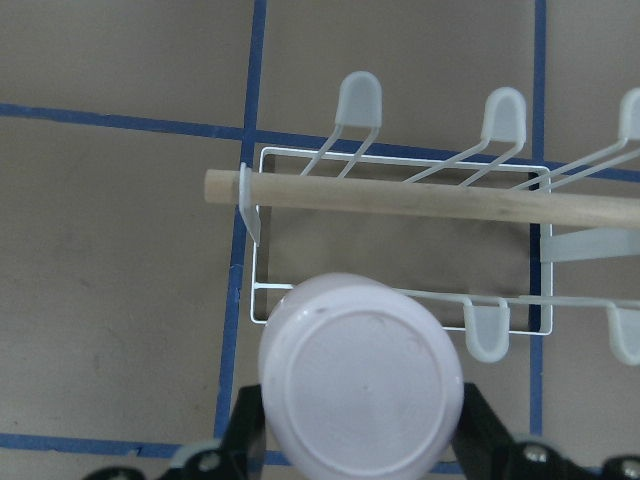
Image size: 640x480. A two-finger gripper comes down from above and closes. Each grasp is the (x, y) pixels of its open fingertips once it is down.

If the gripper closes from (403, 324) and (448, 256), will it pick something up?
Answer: No

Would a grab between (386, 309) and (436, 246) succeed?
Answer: No

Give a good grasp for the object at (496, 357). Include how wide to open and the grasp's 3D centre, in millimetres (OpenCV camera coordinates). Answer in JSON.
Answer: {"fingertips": [[398, 332], [525, 330]], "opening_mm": 65, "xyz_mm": [70, 45, 232]}

